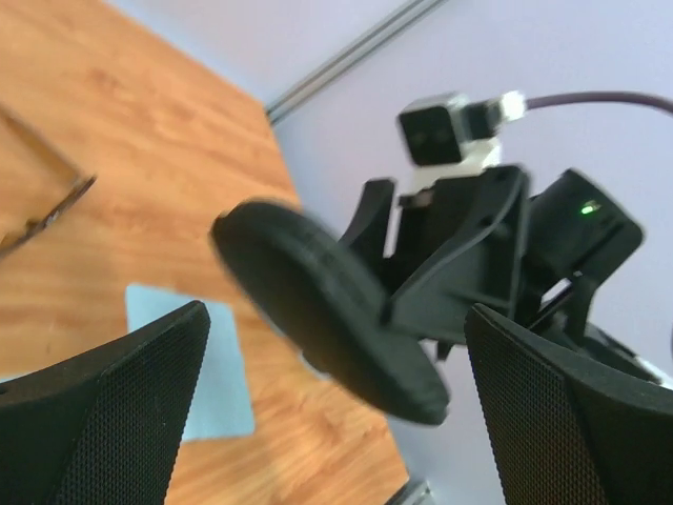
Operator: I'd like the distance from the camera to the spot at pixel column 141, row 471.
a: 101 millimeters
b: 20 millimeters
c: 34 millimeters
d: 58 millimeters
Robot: a
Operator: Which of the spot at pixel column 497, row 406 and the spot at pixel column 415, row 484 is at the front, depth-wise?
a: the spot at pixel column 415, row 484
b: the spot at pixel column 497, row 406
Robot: b
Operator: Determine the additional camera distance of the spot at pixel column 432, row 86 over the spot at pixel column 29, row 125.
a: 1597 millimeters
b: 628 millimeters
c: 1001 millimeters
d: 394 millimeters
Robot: d
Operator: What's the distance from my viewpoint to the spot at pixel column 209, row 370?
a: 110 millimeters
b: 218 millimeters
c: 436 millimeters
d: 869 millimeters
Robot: c
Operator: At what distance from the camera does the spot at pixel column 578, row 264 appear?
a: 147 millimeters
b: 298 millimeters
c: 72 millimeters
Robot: b
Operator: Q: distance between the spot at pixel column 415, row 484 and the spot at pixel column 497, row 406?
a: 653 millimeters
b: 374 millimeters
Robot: a
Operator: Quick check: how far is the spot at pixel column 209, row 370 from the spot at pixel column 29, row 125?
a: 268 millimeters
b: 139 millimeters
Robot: a
